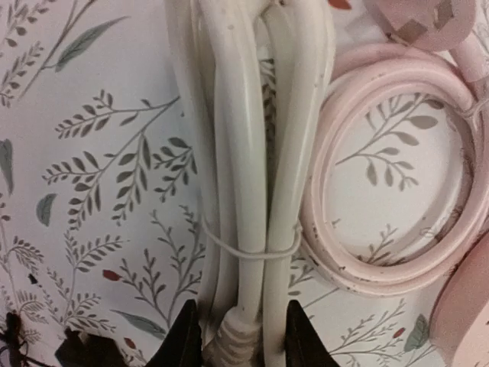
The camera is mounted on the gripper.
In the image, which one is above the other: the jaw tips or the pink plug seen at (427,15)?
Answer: the pink plug seen at (427,15)
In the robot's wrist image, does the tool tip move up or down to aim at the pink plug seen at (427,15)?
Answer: up
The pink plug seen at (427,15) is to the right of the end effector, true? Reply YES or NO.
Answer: YES
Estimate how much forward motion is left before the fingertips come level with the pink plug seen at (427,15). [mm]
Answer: 32
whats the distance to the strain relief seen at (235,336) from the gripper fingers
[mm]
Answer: 20
